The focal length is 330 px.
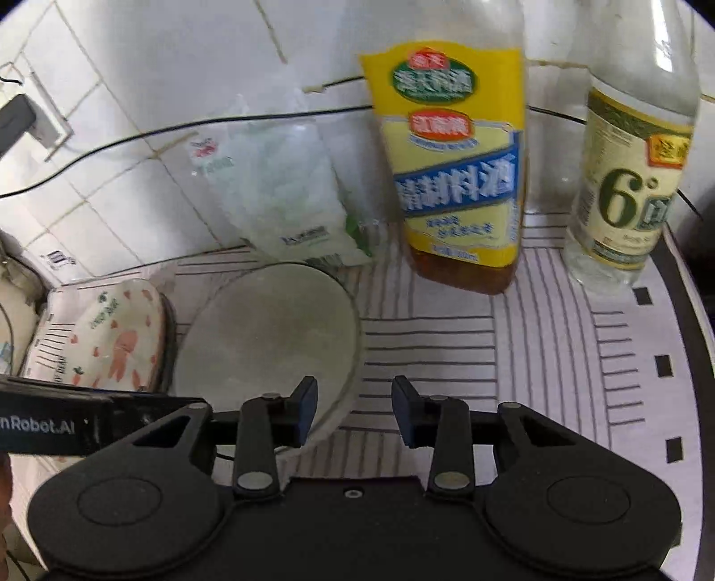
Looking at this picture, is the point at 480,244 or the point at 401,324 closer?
the point at 480,244

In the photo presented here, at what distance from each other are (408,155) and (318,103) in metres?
0.095

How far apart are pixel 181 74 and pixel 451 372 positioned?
11.13 inches

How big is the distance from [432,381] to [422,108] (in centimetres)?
15.0

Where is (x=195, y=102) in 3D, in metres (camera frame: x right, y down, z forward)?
(-0.119, -0.160, 0.197)

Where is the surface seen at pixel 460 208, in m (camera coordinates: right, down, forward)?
(0.058, -0.055, 0.163)

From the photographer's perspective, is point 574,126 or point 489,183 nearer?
point 489,183

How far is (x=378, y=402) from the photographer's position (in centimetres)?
19.8

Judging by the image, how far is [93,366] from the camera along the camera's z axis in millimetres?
270

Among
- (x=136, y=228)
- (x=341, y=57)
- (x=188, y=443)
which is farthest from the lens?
(x=136, y=228)

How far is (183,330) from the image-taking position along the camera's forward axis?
0.938 ft

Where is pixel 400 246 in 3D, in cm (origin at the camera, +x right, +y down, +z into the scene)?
(4.0, -5.3, 26.2)

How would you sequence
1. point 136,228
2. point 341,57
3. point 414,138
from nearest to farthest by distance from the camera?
point 414,138 → point 341,57 → point 136,228

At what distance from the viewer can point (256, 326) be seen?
0.170 m

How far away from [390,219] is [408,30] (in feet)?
0.522

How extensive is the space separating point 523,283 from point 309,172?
16.5cm

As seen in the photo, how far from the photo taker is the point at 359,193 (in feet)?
0.847

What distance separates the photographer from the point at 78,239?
0.353 metres

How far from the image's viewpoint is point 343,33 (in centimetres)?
15.1

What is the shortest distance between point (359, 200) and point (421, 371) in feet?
0.487

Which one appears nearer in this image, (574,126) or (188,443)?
(188,443)

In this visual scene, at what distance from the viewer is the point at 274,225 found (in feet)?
0.728

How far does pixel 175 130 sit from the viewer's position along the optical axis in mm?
218
